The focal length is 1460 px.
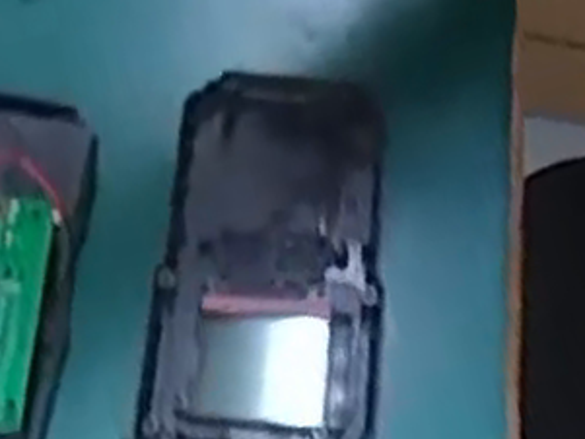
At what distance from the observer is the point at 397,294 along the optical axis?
0.438m

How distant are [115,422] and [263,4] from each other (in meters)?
0.130

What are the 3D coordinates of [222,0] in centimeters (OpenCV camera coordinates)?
(-2.1, -6.4, 43.3)

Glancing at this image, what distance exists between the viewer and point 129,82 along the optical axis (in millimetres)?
431

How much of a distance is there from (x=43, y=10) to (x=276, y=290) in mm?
116

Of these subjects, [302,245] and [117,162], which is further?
[117,162]

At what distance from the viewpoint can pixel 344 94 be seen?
394 mm

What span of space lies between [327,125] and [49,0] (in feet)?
0.302

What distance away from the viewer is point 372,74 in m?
0.440

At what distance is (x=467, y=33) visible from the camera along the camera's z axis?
440 mm

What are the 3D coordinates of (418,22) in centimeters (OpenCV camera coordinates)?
(3.8, -5.9, 43.9)

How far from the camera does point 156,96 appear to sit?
1.421 ft

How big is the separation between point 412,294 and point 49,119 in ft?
0.404

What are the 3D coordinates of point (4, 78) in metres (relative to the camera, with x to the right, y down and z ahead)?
(-0.082, -0.040, 0.420)

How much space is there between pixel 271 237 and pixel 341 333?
1.32 inches

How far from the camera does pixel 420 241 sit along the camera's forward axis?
439 mm

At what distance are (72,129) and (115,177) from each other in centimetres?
5.0

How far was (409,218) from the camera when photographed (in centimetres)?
44.2

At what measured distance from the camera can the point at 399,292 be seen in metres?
0.438
